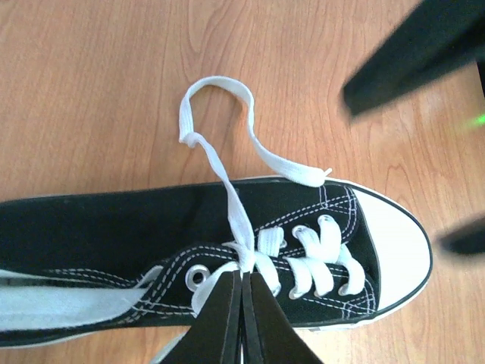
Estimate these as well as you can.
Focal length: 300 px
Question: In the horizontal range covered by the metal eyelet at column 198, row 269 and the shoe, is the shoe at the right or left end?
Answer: Left

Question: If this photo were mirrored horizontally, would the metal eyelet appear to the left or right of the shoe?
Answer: Left

